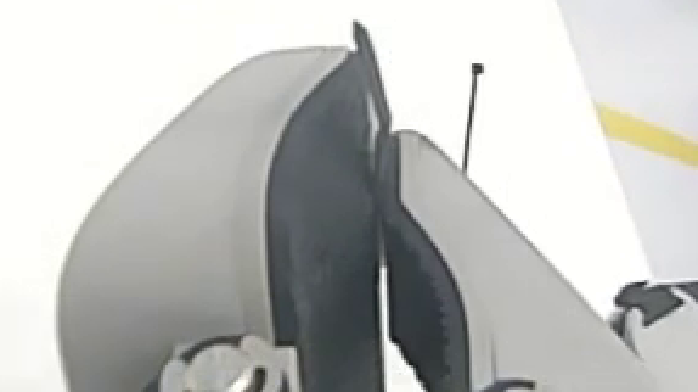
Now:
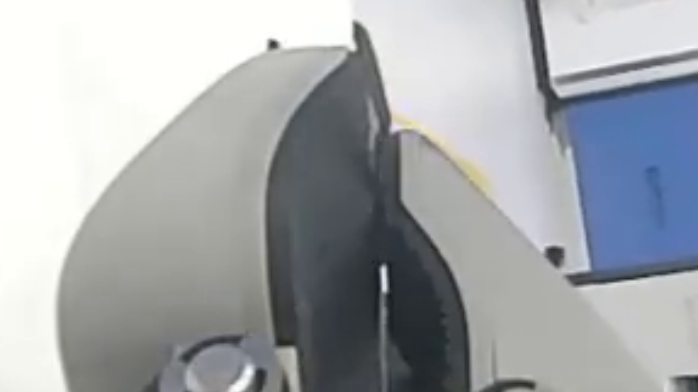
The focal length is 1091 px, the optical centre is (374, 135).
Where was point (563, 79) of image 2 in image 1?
out of view
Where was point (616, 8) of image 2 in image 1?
out of view
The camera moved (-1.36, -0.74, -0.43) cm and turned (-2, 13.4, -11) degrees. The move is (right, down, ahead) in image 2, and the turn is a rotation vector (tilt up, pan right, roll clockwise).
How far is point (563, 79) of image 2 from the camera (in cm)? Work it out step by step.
Match in image 1: out of view, so can't triangulate
Depth ≈ 424.5 cm
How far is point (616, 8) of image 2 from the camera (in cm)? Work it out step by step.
Match in image 1: out of view, so can't triangulate
Depth ≈ 403.8 cm
